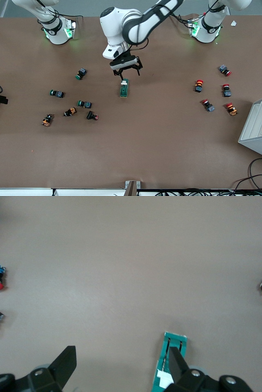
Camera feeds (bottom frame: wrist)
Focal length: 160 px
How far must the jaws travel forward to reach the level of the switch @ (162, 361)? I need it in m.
0.119 m more.
